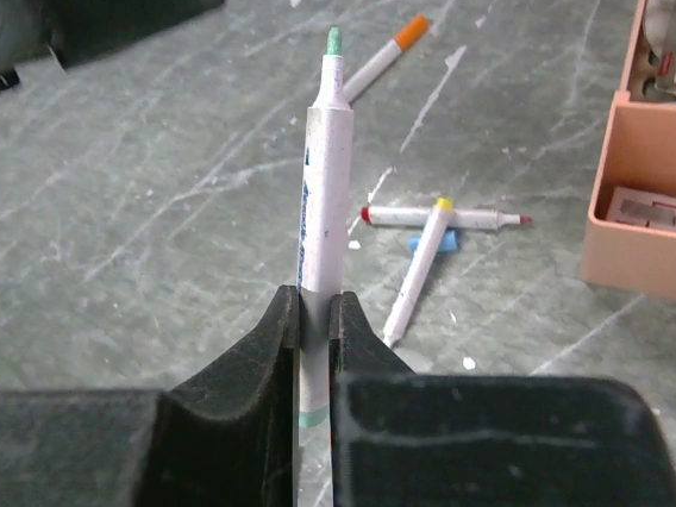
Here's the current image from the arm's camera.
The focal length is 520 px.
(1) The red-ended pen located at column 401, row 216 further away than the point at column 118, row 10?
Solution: yes
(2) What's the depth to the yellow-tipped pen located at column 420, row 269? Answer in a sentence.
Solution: The camera is 32.3 centimeters from the yellow-tipped pen located at column 420, row 269.
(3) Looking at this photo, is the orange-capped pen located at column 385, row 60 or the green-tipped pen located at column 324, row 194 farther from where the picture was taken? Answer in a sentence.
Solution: The orange-capped pen sits farther back.
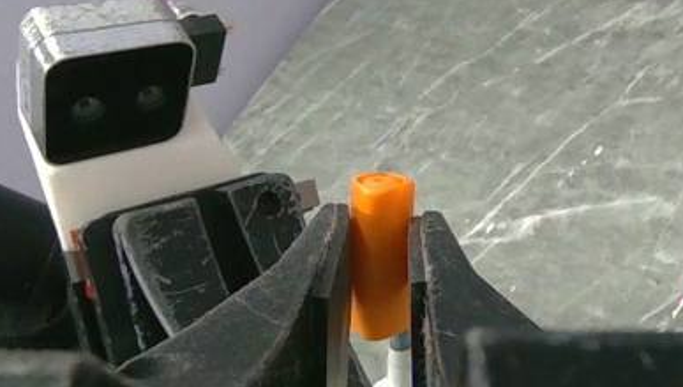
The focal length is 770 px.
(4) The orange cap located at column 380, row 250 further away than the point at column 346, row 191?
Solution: no
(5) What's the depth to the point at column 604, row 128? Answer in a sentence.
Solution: The camera is 45.7 centimeters from the point at column 604, row 128.
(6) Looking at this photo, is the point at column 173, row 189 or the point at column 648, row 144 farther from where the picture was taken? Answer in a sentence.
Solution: The point at column 648, row 144 sits farther back.
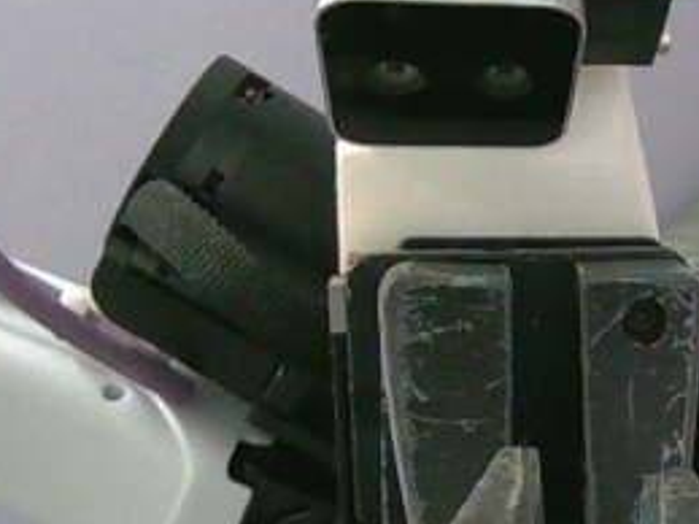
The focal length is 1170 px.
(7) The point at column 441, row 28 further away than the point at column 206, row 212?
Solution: no
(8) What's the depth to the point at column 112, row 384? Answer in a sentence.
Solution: The camera is 32.1 centimeters from the point at column 112, row 384.
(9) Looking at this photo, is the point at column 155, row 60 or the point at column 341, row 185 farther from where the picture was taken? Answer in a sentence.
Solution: The point at column 155, row 60 sits farther back.
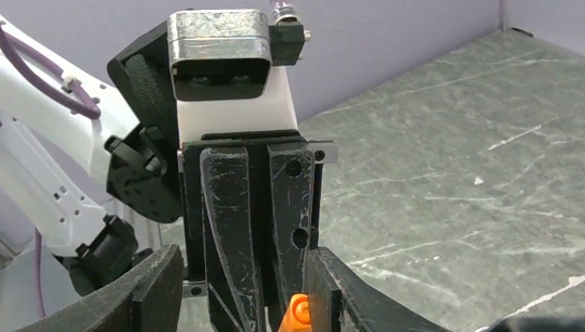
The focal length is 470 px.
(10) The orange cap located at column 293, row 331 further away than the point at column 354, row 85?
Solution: no
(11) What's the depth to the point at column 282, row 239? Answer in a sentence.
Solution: The camera is 21.5 centimeters from the point at column 282, row 239.
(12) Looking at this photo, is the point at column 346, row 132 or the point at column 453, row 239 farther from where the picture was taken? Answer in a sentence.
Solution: The point at column 346, row 132 sits farther back.
